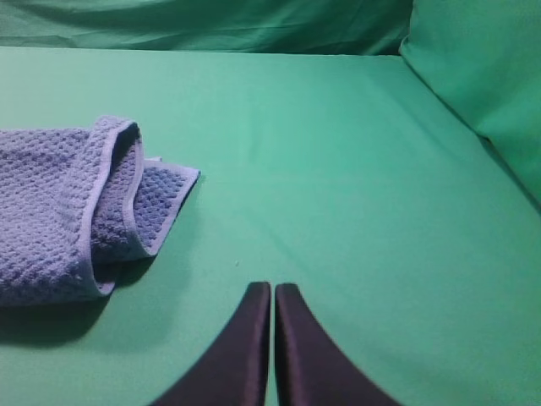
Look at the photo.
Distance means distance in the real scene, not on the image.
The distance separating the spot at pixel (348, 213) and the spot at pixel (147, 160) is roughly 194 millimeters.
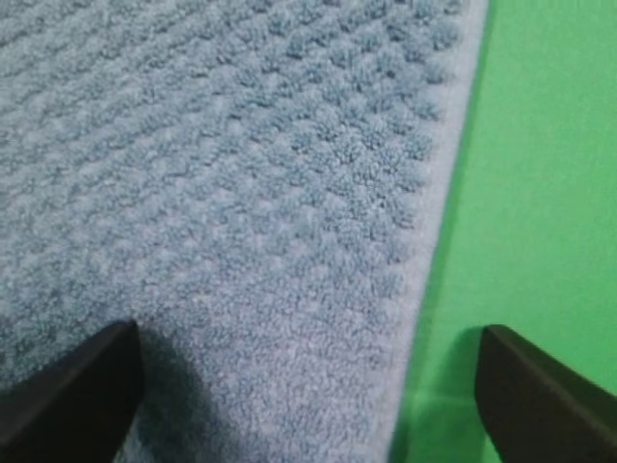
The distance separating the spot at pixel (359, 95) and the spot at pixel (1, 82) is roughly 98 millimeters.
